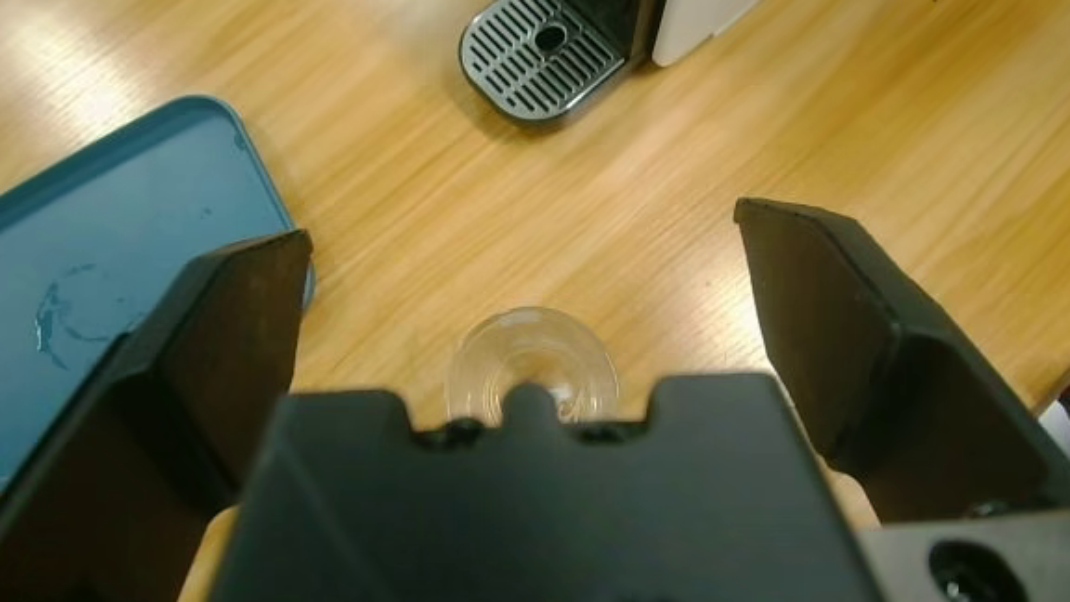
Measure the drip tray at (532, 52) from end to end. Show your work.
True size ≈ 7.4 cm
Opposite edges: (491, 101), (578, 15)
Apparent size = √((578 - 491)² + (101 - 15)²) = 122 px
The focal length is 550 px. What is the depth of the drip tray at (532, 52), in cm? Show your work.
Depth = focal length × true size / apparent size = 550 × 7.4 / 122 = 33.4 cm
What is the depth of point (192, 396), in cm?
7.8
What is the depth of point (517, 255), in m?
0.321
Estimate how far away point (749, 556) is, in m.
0.043
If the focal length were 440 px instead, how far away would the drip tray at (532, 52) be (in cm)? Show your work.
Depth = focal length × true size / apparent size = 440 × 7.4 / 122 = 26.7 cm
